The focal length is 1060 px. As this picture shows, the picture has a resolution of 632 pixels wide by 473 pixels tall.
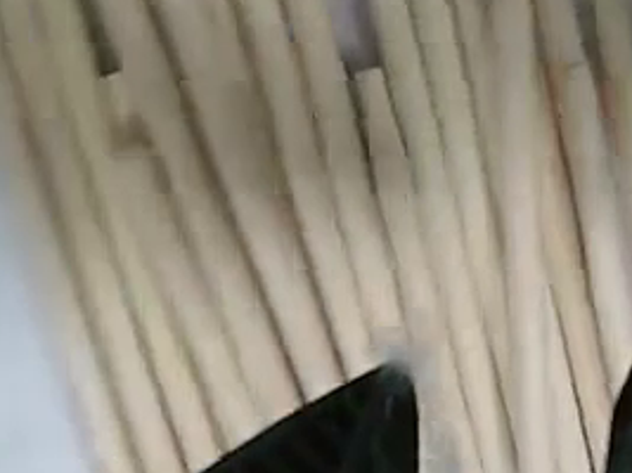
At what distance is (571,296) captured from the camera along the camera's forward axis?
0.527 feet

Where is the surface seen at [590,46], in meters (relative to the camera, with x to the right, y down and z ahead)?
(0.040, -0.028, 0.154)

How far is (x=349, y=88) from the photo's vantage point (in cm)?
15.4

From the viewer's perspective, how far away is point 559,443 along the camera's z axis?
0.166 meters

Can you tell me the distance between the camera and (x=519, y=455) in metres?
0.165

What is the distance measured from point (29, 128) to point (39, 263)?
0.019 metres

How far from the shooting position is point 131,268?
0.519ft

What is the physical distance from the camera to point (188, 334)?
161mm

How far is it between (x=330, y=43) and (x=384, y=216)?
0.026m

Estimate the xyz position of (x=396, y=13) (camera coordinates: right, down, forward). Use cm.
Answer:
(1.1, -3.2, 15.0)

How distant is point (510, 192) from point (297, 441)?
0.180ft

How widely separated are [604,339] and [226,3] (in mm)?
76

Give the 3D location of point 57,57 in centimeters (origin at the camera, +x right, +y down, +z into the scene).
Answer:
(-3.5, -2.4, 15.2)

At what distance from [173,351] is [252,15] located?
50 mm

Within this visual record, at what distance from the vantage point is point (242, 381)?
0.535 feet

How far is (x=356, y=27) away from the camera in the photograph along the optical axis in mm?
152

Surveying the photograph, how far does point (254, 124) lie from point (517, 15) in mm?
41

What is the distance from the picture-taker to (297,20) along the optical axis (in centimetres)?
15.1
